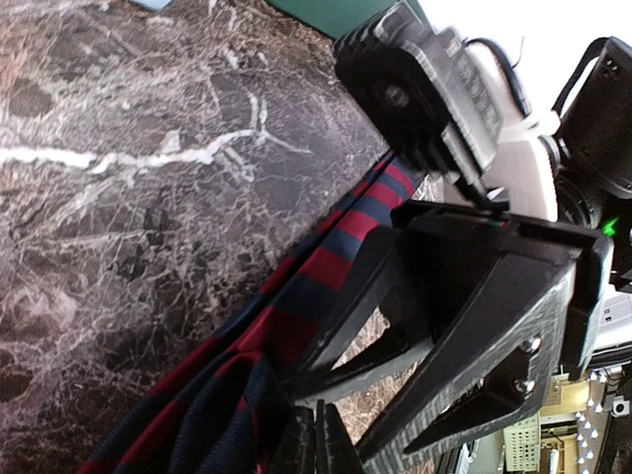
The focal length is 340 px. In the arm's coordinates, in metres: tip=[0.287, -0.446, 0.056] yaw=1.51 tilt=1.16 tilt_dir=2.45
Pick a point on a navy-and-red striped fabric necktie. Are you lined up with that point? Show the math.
Navy-and-red striped fabric necktie: at (215, 415)
Going straight down, the gripper lands at: (315, 417)
Error right in the picture ≈ -0.019 m
Error up in the picture ≈ 0.000 m
Picture right, in the arm's axes = (cos(yaw), sin(yaw)) = (cos(1.51), sin(1.51)) = (0.061, 0.998)
Picture up, in the arm's axes = (-sin(yaw), cos(yaw)) = (-0.998, 0.061)
Move = error right × picture right + error up × picture up = -0.019 × (0.061, 0.998) + 0.000 × (-0.998, 0.061) = (-0.001, -0.019) m
New position = tip + move = (0.287, -0.446) + (-0.001, -0.019) = (0.286, -0.465) m
Distance to move = √((-0.001)² + (-0.019)²) = 0.019 m
Lined up (within 0.02 m)? 0.019 < 0.02, so yes
